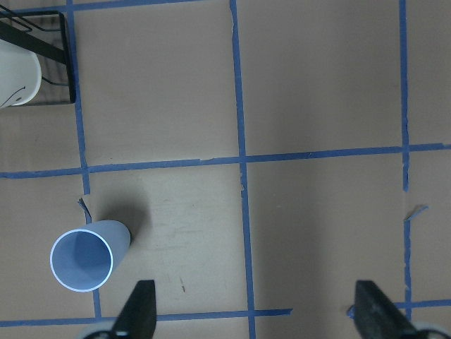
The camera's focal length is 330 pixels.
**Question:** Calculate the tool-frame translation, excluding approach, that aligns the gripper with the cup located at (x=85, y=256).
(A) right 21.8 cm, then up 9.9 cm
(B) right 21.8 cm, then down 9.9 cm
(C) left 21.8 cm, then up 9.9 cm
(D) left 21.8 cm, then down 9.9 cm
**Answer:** D

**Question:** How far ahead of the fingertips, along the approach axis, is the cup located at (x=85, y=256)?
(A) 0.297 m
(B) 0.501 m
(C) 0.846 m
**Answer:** A

